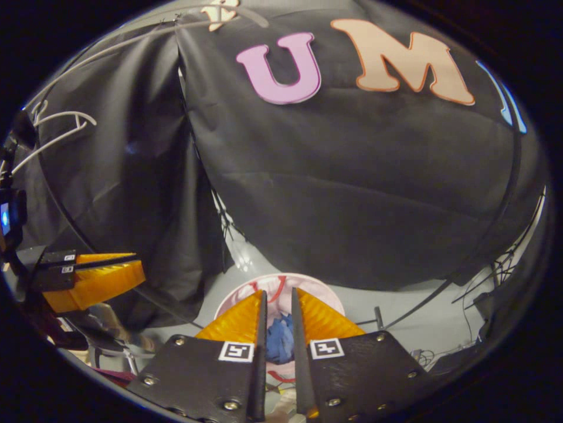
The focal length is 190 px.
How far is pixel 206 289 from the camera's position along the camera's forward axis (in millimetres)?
854

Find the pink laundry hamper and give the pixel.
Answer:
(333, 301)

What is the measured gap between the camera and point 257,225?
32.22 inches

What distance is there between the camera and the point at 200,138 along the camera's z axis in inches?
27.10

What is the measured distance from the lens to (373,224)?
22.04 inches

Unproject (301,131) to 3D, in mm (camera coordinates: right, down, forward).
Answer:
(63, -277, 522)

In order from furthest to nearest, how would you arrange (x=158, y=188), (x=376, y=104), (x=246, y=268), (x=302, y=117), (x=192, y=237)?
1. (x=246, y=268)
2. (x=192, y=237)
3. (x=158, y=188)
4. (x=302, y=117)
5. (x=376, y=104)

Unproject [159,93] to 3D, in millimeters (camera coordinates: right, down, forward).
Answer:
(-491, -555, 488)

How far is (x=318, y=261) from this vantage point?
77.0 cm

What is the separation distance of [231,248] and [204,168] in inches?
20.13

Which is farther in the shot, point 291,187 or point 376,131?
point 291,187

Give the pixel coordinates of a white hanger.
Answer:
(57, 126)

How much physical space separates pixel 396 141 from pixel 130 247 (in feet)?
3.119

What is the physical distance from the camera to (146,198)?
1.846 feet

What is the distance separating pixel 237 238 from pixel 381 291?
806 mm

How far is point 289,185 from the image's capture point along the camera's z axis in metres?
0.637

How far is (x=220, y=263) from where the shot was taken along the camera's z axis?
915mm

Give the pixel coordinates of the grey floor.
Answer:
(425,328)

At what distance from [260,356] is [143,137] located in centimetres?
75.7

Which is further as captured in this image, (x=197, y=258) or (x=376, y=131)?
(x=197, y=258)
